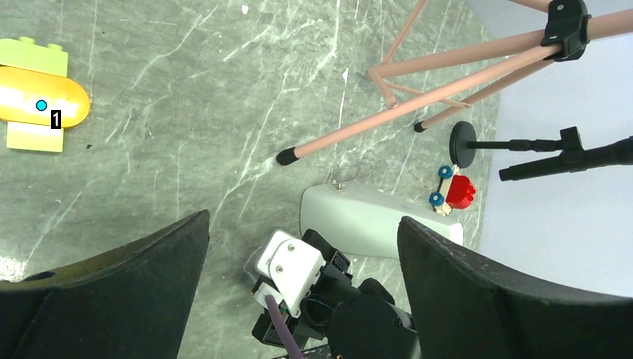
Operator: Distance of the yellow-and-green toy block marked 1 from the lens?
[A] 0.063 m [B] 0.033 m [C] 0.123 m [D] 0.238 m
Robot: [D]
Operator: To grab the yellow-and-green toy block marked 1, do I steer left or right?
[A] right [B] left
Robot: [B]
